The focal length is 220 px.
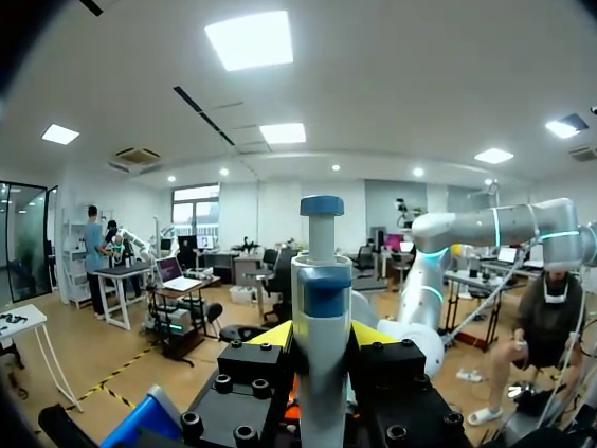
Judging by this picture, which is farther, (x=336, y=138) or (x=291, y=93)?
(x=336, y=138)

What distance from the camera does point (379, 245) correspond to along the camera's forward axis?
502.3 cm

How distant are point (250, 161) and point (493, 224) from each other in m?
4.103

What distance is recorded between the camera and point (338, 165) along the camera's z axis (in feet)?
14.422

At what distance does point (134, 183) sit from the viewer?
4.338m

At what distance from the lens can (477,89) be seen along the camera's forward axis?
140.2cm

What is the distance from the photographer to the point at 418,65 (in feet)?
4.531

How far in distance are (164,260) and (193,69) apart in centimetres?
177.7

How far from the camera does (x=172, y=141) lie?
2892 millimetres

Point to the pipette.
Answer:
(322,292)

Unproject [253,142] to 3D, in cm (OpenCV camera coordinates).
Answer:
(-73.8, -131.1, 341.0)

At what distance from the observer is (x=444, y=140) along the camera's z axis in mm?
2799

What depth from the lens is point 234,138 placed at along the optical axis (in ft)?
10.364

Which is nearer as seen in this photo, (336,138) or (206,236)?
(336,138)

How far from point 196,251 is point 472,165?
21.197 ft

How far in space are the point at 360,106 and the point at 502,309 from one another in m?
3.634

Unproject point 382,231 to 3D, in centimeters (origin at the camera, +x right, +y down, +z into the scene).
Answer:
(201.3, 16.6, 513.6)

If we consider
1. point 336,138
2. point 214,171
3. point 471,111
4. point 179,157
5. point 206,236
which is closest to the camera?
point 471,111
